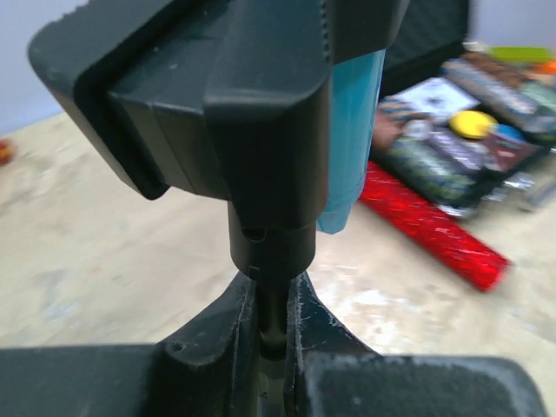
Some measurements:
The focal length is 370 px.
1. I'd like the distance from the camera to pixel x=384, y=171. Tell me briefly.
The camera is separated from pixel x=384, y=171 by 421 millimetres.
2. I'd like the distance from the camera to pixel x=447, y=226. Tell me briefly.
The camera is separated from pixel x=447, y=226 by 354 millimetres.
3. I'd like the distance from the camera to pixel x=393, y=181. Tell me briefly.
The camera is separated from pixel x=393, y=181 by 387 millimetres.
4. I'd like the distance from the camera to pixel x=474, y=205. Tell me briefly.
The camera is separated from pixel x=474, y=205 by 369 millimetres.
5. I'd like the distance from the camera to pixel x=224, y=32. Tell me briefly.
The camera is separated from pixel x=224, y=32 by 64 millimetres.
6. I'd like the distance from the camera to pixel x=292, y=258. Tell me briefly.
The camera is separated from pixel x=292, y=258 by 93 millimetres.
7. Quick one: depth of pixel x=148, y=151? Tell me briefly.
Along the camera's viewing axis, pixel x=148, y=151 is 65 millimetres out.
